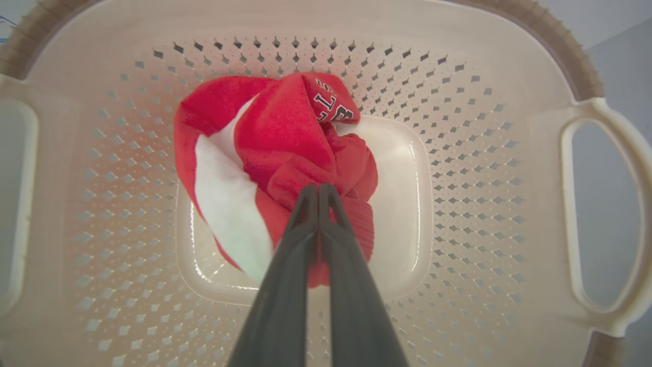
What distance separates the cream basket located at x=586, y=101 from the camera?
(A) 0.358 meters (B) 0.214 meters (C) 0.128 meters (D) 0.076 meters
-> C
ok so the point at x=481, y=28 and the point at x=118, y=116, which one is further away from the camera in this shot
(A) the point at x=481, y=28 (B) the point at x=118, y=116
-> B
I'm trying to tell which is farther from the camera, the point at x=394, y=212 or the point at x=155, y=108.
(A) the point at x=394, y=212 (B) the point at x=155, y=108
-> A
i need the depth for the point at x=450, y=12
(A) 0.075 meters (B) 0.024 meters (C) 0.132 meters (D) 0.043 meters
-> C
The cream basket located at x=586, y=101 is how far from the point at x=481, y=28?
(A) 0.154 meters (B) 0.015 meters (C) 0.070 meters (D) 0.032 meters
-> C
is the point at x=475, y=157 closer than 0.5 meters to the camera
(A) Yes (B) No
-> A
